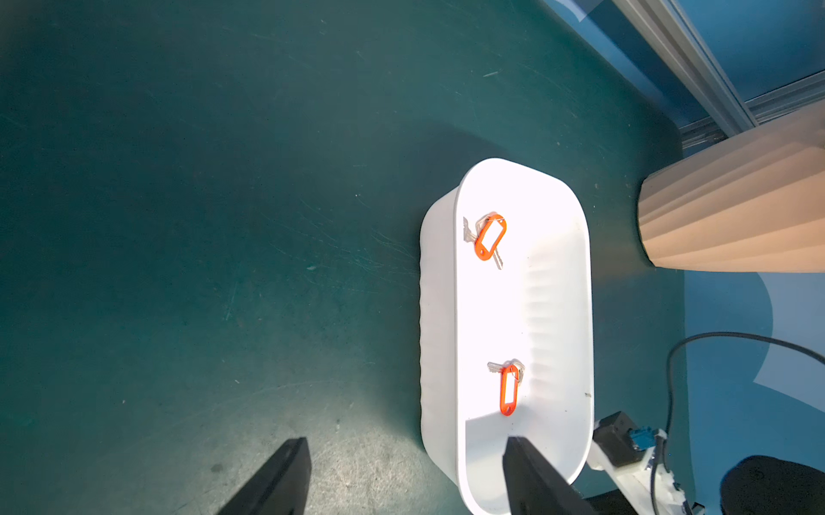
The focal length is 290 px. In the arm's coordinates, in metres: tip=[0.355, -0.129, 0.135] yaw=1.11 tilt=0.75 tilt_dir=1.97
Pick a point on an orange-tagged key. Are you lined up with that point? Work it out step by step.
Orange-tagged key: pixel (494, 229)
Going straight down, the gripper lands at: (315, 360)
Error right in the picture ≈ 0.164 m
Error up in the picture ≈ 0.101 m
Picture right, in the arm's axes = (cos(yaw), sin(yaw)) = (cos(1.11), sin(1.11)) = (0.445, 0.896)
Picture up, in the arm's axes = (-sin(yaw), cos(yaw)) = (-0.896, 0.445)
Move = error right × picture right + error up × picture up = 0.164 × (0.445, 0.896) + 0.101 × (-0.896, 0.445) = (-0.018, 0.192) m
New position = tip + move = (0.355, -0.129) + (-0.018, 0.192) = (0.337, 0.063) m
Length of the move = √((-0.018)² + 0.192²) = 0.193 m
Lined up (within 0.02 m)? 0.193 ≥ 0.02, so no
